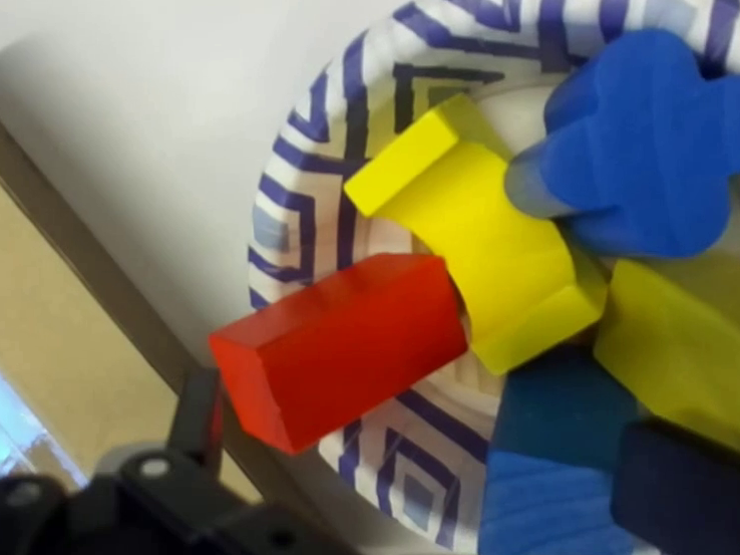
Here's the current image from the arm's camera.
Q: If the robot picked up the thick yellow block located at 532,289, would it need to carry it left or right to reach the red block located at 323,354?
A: left
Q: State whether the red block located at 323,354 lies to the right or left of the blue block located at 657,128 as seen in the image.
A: left
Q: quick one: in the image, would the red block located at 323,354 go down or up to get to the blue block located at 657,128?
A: up
